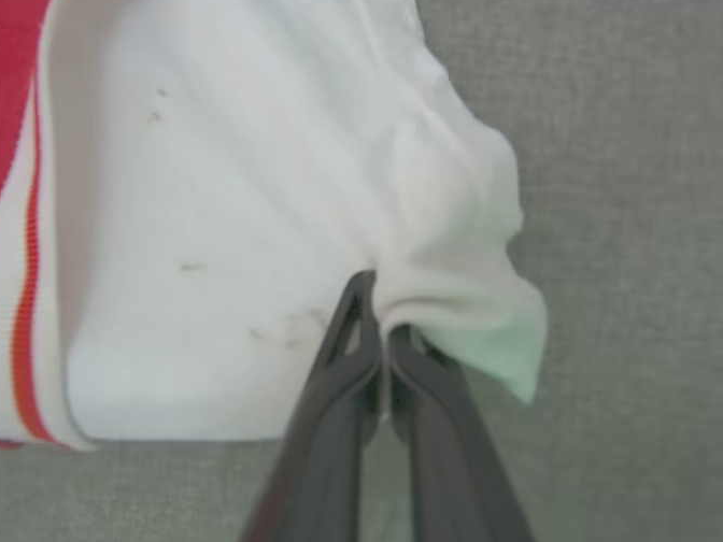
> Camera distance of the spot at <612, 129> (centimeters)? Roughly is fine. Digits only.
13
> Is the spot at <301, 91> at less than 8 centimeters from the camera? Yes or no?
No.
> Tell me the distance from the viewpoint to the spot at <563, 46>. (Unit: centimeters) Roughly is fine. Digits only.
13
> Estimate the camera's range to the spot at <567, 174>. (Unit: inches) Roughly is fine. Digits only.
5
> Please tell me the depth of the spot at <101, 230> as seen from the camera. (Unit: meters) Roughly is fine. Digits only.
0.15
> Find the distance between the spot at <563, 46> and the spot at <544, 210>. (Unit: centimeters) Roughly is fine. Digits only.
4
